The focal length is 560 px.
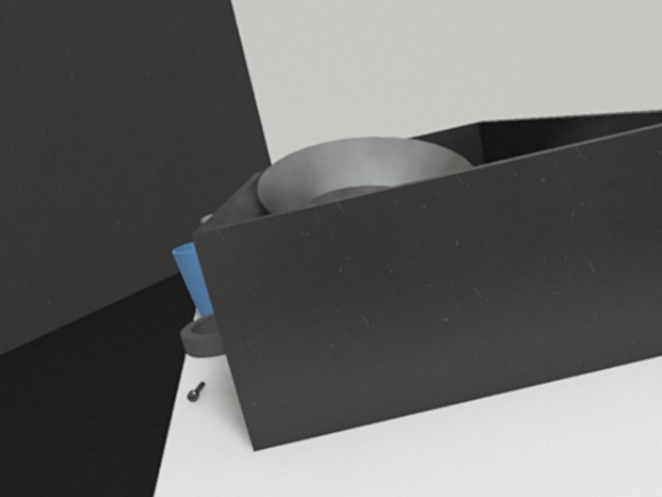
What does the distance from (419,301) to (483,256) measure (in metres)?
0.055

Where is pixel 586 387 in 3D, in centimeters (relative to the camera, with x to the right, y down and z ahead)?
(18.5, 10.1, 40.5)

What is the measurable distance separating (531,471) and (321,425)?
0.503 ft

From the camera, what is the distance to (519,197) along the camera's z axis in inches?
15.46

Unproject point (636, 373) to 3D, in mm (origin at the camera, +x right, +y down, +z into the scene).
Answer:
(223, 91, 409)

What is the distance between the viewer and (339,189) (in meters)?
0.497

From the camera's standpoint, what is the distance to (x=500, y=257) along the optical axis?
40.1cm

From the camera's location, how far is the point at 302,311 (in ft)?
1.314

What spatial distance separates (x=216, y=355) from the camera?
63.5 centimetres

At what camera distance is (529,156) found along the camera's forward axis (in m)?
0.389

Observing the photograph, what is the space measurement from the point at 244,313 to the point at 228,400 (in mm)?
156

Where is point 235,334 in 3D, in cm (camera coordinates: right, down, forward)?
(-6.8, 6.1, 40.1)

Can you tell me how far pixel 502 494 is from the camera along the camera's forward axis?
31.8 centimetres

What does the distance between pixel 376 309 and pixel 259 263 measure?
90 millimetres

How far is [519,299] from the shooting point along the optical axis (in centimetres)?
40.8

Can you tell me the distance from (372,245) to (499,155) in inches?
22.57

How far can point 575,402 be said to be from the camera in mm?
390
